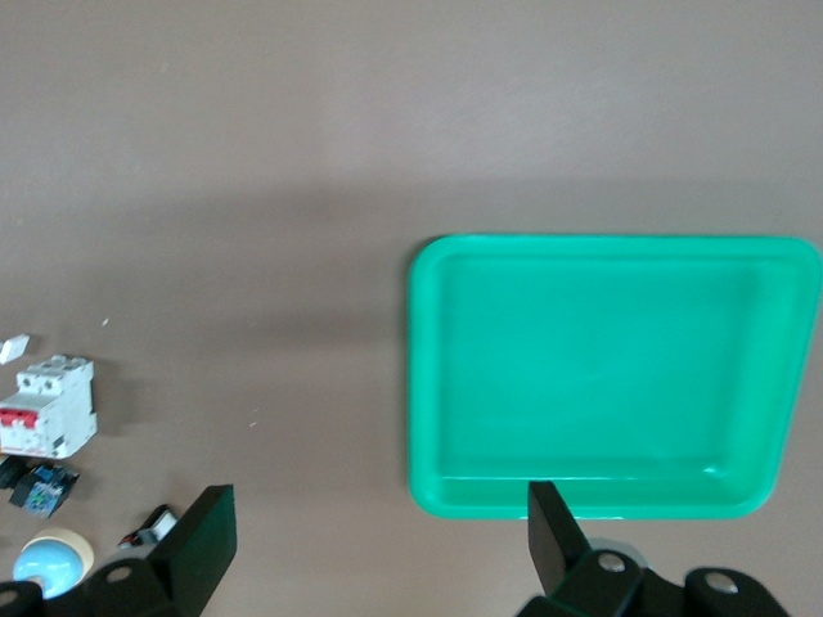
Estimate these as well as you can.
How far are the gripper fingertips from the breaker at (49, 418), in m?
0.374 metres

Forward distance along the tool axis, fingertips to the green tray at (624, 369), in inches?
11.0 inches

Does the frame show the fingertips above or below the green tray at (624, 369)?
below

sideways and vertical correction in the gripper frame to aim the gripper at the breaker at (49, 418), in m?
left: 0.285 metres, then down: 0.056 metres

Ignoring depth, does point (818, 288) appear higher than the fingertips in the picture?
yes

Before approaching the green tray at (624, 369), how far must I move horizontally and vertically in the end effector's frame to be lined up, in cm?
right: 20.2 centimetres, then down: 2.6 centimetres

